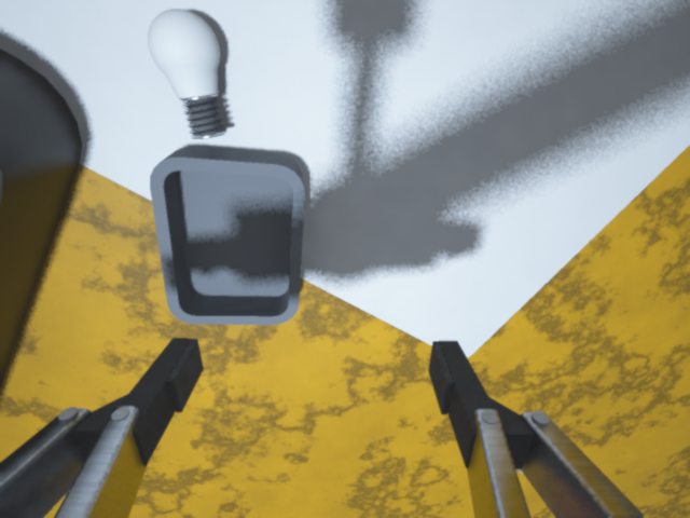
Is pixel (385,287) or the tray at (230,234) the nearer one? the tray at (230,234)
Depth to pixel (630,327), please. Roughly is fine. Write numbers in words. twenty-eight centimetres
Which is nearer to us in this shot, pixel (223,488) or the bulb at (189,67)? the bulb at (189,67)
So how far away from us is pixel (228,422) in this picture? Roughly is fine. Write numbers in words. twenty-seven centimetres
